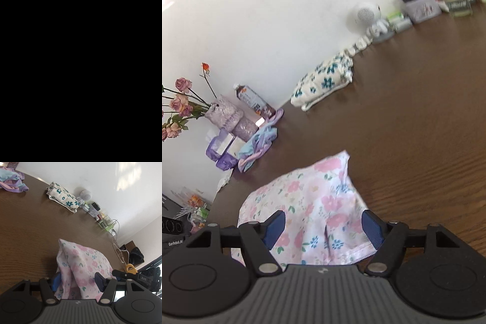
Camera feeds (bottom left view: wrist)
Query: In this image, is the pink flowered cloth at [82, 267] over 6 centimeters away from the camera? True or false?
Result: true
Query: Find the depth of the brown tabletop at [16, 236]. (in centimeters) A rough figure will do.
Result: Roughly 15 centimeters from the viewpoint.
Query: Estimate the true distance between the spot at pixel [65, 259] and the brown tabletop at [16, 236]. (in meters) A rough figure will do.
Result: About 0.11 meters, straight-line.
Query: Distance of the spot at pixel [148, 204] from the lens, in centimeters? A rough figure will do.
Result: Its depth is about 92 centimeters.
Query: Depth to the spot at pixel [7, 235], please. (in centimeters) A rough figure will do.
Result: The depth is 13 centimeters.
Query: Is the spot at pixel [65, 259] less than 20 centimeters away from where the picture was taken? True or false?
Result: true
